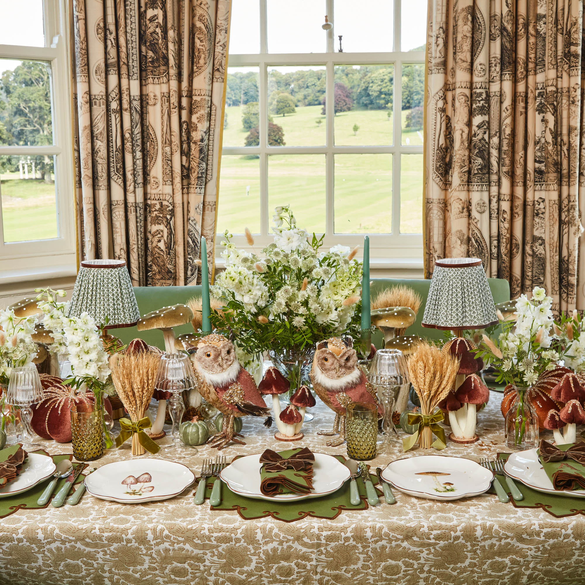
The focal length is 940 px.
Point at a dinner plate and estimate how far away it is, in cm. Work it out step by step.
Pixel: (252, 465)
Opposite edges: (221, 478), (350, 475)
Size in pixels = √((350 − 221)² + (478 − 475)²) = 129 px
Real size ≈ 30.5 cm
Distance = focal length × real size ÷ size in pixels = 940 × 30.5 ÷ 129 = 222.2 cm
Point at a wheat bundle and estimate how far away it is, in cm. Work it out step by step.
Pixel: (430, 381)
Opposite edges: (426, 448), (433, 345)
Size in pixels = √((433 − 426)² + (448 − 345)²) = 103 px
Real size ≈ 26.2 cm
Distance = focal length × real size ÷ size in pixels = 940 × 26.2 ÷ 103 = 239.1 cm
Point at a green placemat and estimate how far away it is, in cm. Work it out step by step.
Pixel: (291, 507)
Opposite edges: (210, 507), (382, 500)
Size in pixels = √((382 − 210)² + (507 − 500)²) = 172 px
Real size ≈ 38.8 cm
Distance = focal length × real size ÷ size in pixels = 940 × 38.8 ÷ 172 = 212.0 cm
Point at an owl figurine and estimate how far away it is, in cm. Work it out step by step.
Pixel: (225, 386)
Opposite edges: (208, 335), (245, 443)
Size in pixels = √((245 − 208)² + (443 − 335)²) = 114 px
Real size ≈ 29.4 cm
Distance = focal length × real size ÷ size in pixels = 940 × 29.4 ÷ 114 = 242.4 cm
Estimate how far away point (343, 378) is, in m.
2.407
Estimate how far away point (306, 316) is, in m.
2.516
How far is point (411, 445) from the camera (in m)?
2.372
